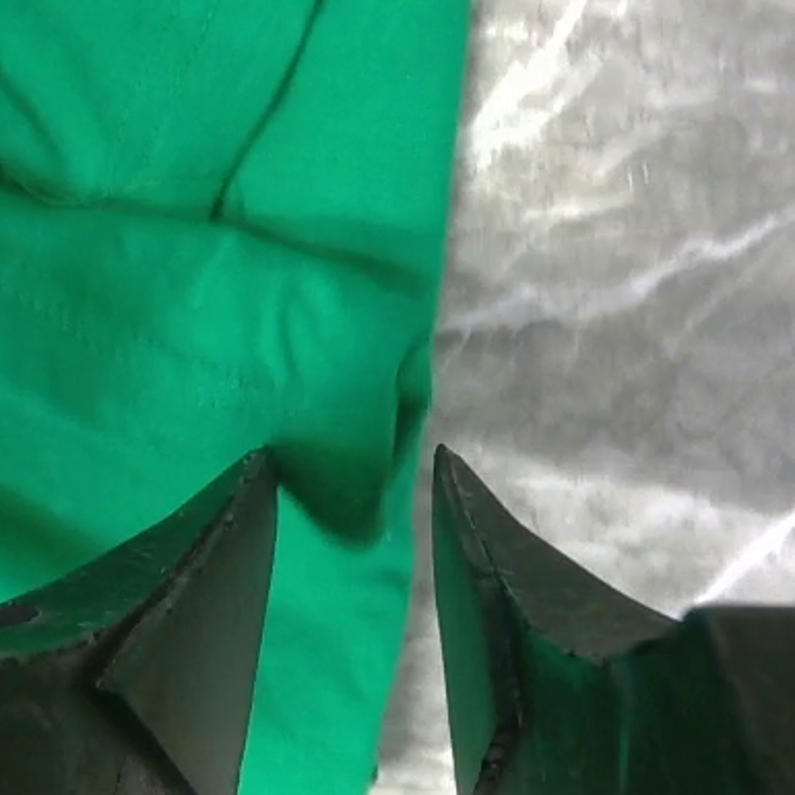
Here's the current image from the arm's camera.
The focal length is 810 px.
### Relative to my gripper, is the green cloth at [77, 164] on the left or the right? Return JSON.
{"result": "left"}

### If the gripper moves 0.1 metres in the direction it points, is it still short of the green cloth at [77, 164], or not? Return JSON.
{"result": false}

